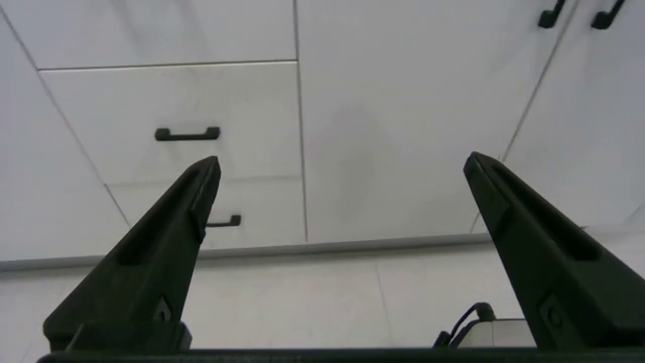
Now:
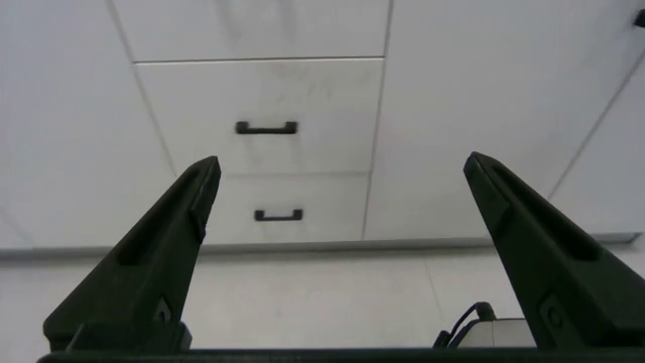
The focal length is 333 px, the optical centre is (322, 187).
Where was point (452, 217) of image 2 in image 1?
[392, 218]
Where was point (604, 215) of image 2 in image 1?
hidden
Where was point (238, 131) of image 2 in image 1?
[158, 138]
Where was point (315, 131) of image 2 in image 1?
[239, 136]
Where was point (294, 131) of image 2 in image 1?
[216, 137]
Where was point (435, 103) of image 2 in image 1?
[357, 105]
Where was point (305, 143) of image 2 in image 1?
[231, 148]
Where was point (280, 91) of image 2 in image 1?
[196, 96]
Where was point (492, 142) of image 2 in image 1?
[420, 143]
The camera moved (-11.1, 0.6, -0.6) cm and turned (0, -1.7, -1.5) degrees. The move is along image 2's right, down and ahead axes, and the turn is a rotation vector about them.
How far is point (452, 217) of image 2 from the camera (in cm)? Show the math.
Match in image 1: (392, 218)
Lens distortion: small
With the camera's turn undone = (392, 218) rotated by (0, 1.7, 1.5) degrees = (402, 220)
Parallax in x = 402 − 452 = -50 px
Pixels from centre = 402 − 322 = 80 px
Depth = (focal length × move right − pixels from centre × move ahead) / parallax = (333 × (-11.1) − 80 × (-0.6)) / (-50) = (-3696.3 − (-48)) / (-50) = -3648.3 / (-50) = 73.0 cm
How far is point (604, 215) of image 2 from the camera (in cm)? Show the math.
Match in image 1: hidden, so can't triangulate
Depth ≈ 75.3 cm
